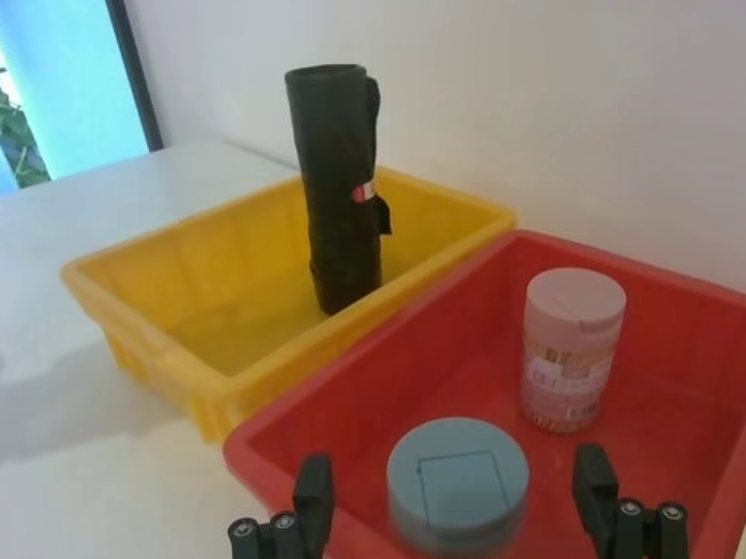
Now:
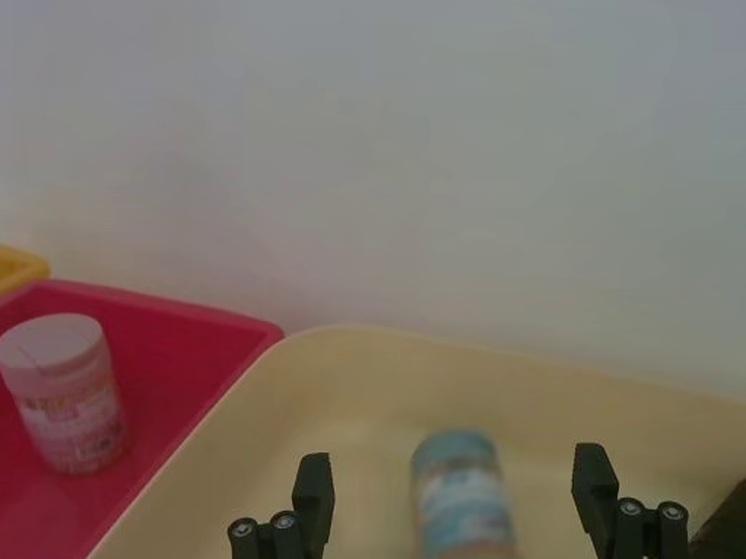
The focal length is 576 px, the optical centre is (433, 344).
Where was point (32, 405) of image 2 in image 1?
[553, 356]
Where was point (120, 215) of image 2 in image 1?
[571, 174]
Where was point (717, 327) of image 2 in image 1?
out of view
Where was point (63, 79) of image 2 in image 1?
[563, 31]
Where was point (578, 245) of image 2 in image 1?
out of view
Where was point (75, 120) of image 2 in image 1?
[559, 74]
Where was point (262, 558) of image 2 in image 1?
on the gripper
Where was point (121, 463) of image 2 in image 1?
[594, 430]
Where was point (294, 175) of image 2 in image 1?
out of view
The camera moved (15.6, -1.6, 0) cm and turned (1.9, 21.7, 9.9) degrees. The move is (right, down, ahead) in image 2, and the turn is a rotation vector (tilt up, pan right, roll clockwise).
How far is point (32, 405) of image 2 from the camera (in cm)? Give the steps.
In image 1: (553, 356)
Lens distortion: small
Without the rotation = (553, 356) rotated by (-1.9, -21.7, -9.9) degrees = (335, 373)
Parallax in x = 335 - 32 = 303 px
Pixels from centre = 335 - 433 = -98 px
Depth = (focal length · move right - pixels from centre · move ahead) / parallax = (576 · 15.6 - (-98) · 0) / 303 = (8985.6 - 0) / 303 = 8985.6 / 303 = 29.7 cm
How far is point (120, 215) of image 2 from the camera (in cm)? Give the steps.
In image 1: (571, 174)
Lens distortion: small
Without the rotation = (571, 174) rotated by (-1.9, -21.7, -9.9) degrees = (321, 194)
Parallax in x = 321 - 120 = 201 px
Pixels from centre = 321 - 433 = -112 px
Depth = (focal length · move right - pixels from centre · move ahead) / parallax = (576 · 15.6 - (-112) · 0) / 201 = (8985.6 - 0) / 201 = 8985.6 / 201 = 44.7 cm
